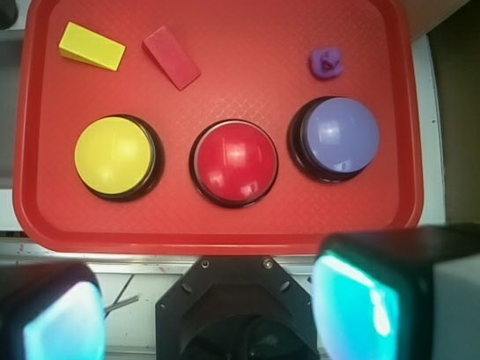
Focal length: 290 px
Distance (the red tray at (217, 224), the small purple duck at (328, 63)): 195 mm
the yellow wedge at (92, 46) estimated length: 60 mm
true distance the blue-purple button at (337, 134) to the yellow wedge at (92, 46): 253 mm
the red button at (233, 161) breadth: 79 mm
the red button at (233, 161) observed depth: 261 mm
the yellow button at (114, 155) ↔ the small red wedge block at (172, 57) distance: 114 mm
the yellow wedge at (92, 46) width: 32 mm
width across the small red wedge block at (172, 57): 29 mm
